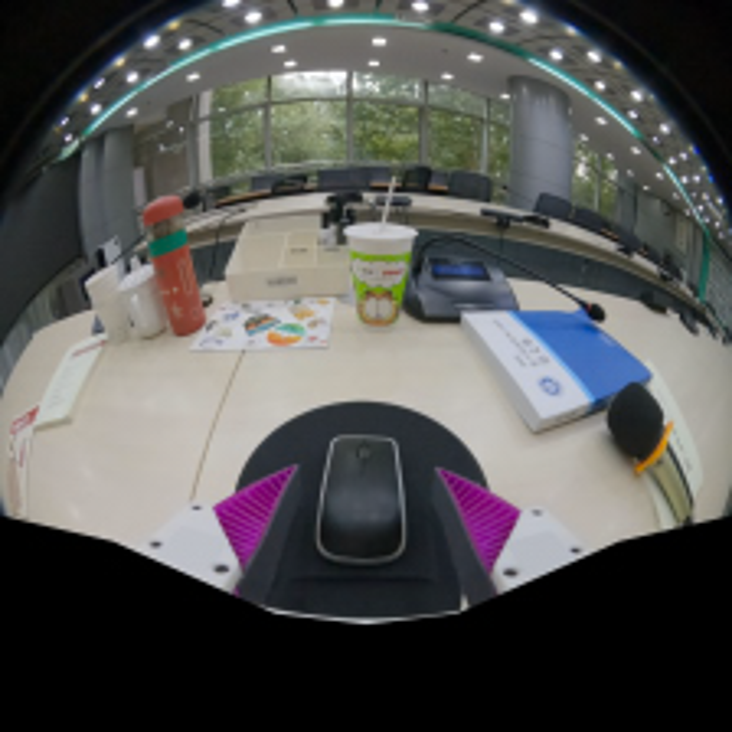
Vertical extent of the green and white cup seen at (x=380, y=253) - 13cm
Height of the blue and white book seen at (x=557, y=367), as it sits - 3cm
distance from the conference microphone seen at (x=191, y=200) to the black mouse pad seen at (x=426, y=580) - 58cm
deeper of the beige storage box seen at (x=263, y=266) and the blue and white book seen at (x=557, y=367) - The beige storage box
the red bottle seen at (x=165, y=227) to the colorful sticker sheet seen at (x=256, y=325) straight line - 21cm
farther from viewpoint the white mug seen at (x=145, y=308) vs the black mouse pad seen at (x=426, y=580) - The white mug
